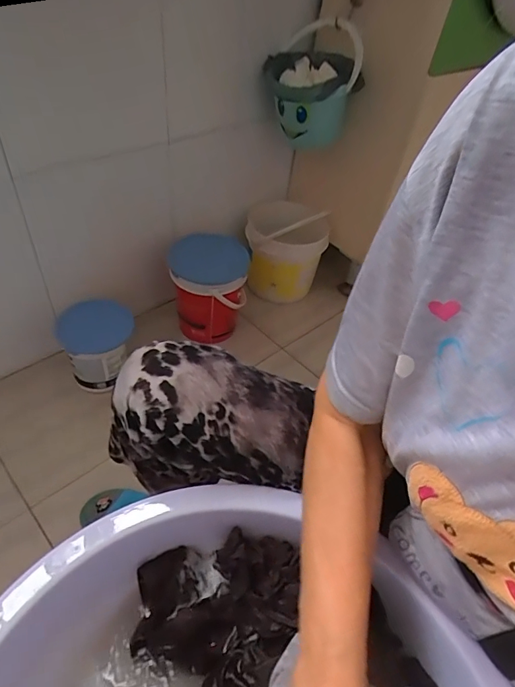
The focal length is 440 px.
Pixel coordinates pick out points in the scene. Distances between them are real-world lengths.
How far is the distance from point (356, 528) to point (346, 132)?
82.8cm

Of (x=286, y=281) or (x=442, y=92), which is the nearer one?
(x=442, y=92)

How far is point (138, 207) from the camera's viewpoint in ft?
3.381

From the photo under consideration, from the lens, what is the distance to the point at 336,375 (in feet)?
1.144

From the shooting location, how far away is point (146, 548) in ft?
1.358

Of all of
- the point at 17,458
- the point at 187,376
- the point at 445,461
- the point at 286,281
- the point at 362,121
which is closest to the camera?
the point at 445,461

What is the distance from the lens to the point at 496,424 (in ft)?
0.722

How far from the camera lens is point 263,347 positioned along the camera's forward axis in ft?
3.533

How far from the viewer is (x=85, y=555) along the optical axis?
1.222ft

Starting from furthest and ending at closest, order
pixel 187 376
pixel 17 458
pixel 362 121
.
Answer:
pixel 362 121
pixel 17 458
pixel 187 376

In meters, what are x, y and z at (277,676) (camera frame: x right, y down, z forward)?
(0.016, 0.261, 0.346)

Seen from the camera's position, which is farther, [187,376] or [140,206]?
[140,206]

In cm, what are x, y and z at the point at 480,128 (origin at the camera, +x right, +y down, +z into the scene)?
(10.0, -9.7, 19.9)

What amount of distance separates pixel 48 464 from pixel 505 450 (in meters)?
0.795

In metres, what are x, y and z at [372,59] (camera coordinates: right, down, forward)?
(0.213, -0.524, 0.816)

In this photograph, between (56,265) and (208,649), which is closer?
(208,649)

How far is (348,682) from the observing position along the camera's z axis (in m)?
0.277

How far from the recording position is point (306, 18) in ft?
2.895

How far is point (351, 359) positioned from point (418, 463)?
91 mm

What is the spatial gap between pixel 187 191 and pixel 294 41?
0.404 meters

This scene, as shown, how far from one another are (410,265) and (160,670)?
1.310 feet

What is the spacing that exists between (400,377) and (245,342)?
0.800 meters

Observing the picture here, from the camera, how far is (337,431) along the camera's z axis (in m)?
0.348
